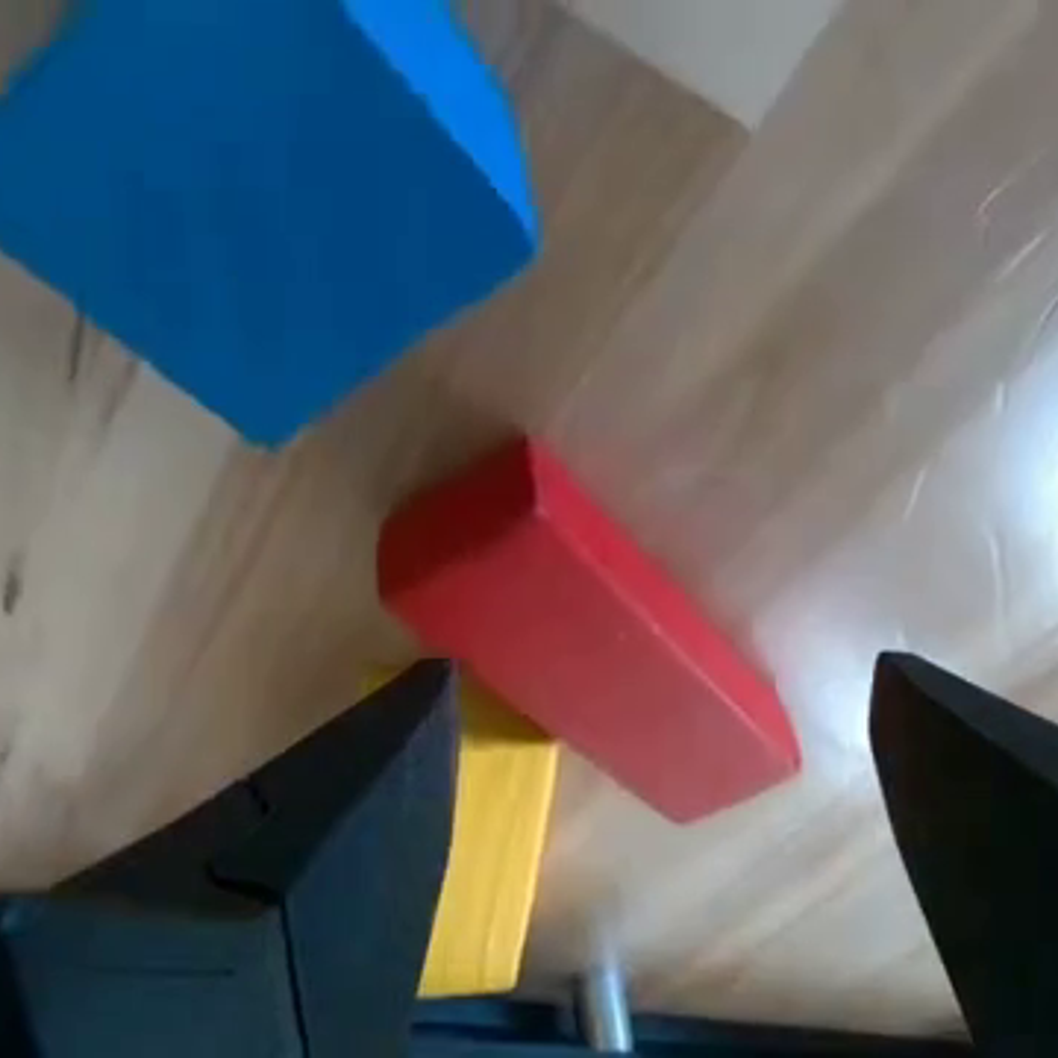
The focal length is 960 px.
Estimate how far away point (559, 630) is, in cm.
12.4
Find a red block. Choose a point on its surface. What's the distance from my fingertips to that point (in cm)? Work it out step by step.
Where the fingertips would meet: at (676, 695), depth ≈ 10.9 cm
Red block: at (583, 636), depth ≈ 12.5 cm
Forward = object depth - fingertip depth = 12.5 - 10.9 = 1.6 cm
Right of the fingertips ≈ -1.1 cm
Down from the fingertips ≈ -0.5 cm
Total distance = √(forward² + right² + down²) = √(1.6² + (-1.1)² + (-0.5)²) = 2.0 cm
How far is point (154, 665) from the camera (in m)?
0.142
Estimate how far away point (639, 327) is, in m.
0.113
